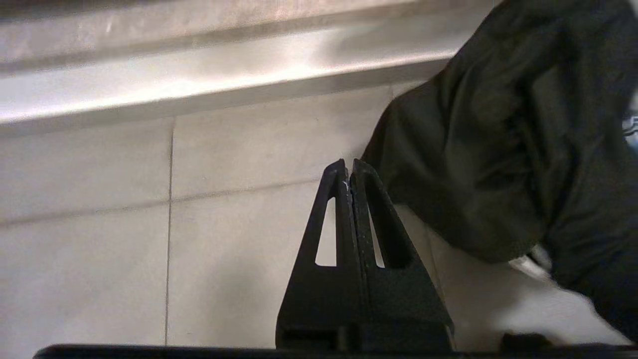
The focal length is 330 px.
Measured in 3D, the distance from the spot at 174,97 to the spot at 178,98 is 0.3 in.
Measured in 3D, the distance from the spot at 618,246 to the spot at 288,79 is 26.9 in.
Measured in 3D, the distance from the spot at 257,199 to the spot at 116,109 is 16.8 in.
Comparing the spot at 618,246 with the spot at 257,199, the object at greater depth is the spot at 257,199.
